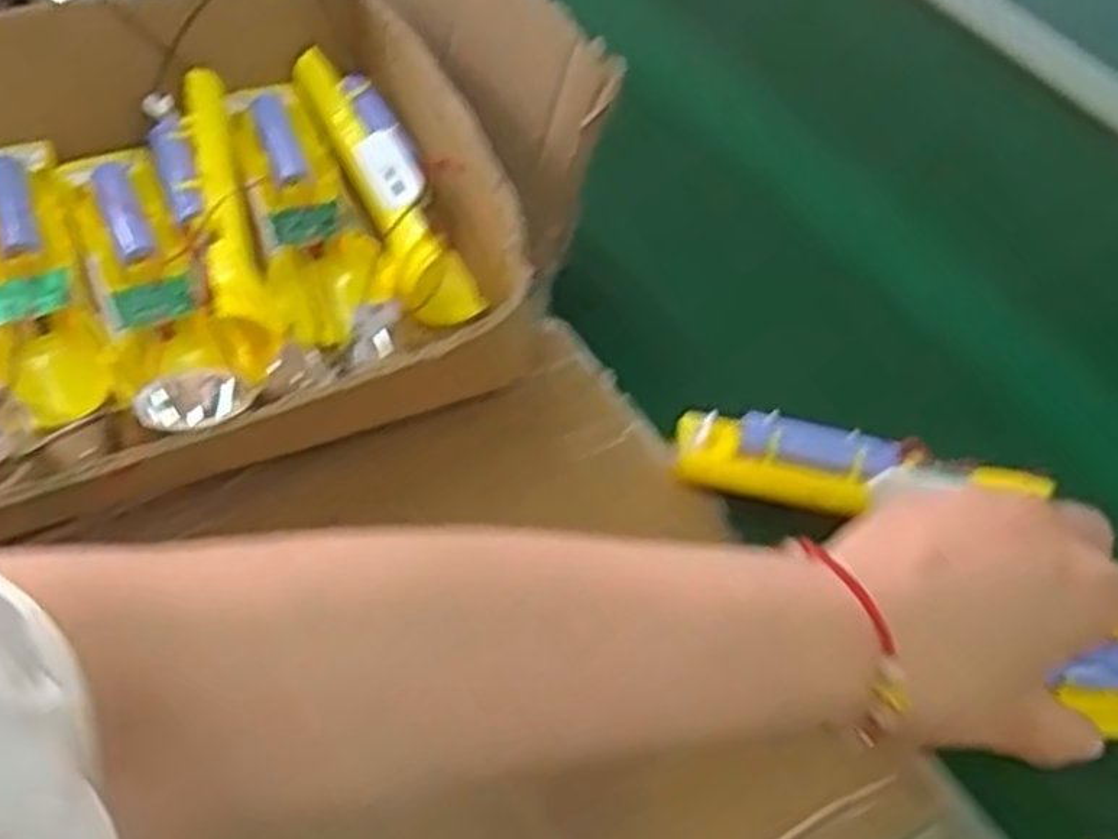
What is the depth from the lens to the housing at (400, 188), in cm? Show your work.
Edge pixels: (317, 48), (450, 328)
Real size across the line of sight ~ 14.7 cm
Size in pixels = sqrt((450 - 317)**2 + (328 - 48)**2) = 310 px
Focal length ~ 1110 px
Depth = focal length * real size / size in pixels = 1110 * 14.7 / 310 = 52.6 cm
